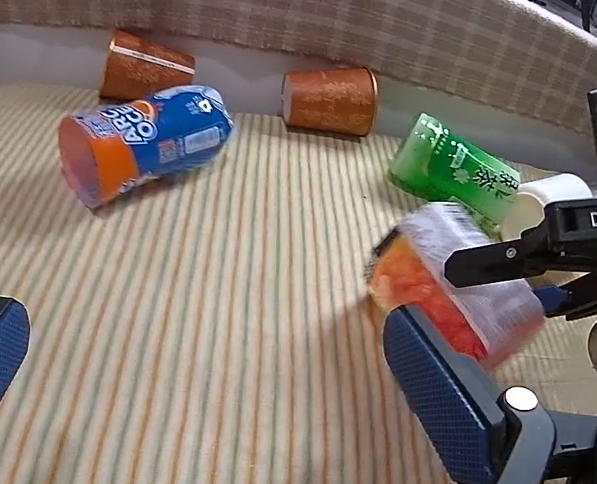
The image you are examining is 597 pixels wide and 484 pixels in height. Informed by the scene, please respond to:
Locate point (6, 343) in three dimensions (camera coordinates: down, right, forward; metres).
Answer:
(0.027, -0.068, 0.085)

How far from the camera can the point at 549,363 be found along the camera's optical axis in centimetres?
29.5

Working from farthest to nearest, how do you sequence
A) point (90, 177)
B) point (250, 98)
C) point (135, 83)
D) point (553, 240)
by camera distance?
point (250, 98), point (135, 83), point (90, 177), point (553, 240)

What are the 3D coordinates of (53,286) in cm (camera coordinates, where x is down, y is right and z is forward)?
(3.0, -14.1, 22.6)

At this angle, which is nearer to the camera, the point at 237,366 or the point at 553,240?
the point at 553,240

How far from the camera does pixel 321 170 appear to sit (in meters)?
0.385

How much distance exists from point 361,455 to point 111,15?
0.416 metres

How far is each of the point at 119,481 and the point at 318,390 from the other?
4.60 inches

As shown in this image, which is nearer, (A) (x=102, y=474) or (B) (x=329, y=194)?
(A) (x=102, y=474)

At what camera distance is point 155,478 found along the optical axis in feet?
0.579

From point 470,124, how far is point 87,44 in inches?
17.51

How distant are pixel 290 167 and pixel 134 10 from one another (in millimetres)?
212

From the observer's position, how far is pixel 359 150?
1.395ft

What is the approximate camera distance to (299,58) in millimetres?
412

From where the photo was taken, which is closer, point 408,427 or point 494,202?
point 408,427

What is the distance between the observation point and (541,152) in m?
0.538

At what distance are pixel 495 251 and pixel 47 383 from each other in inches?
9.09

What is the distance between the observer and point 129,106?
27.3cm

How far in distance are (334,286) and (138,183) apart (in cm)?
15.1

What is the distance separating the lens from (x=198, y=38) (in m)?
0.384

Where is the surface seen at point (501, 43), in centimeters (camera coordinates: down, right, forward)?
(-20.7, 23.9, 41.5)

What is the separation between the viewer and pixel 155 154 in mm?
275

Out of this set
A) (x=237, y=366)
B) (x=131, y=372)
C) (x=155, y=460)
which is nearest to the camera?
(x=155, y=460)
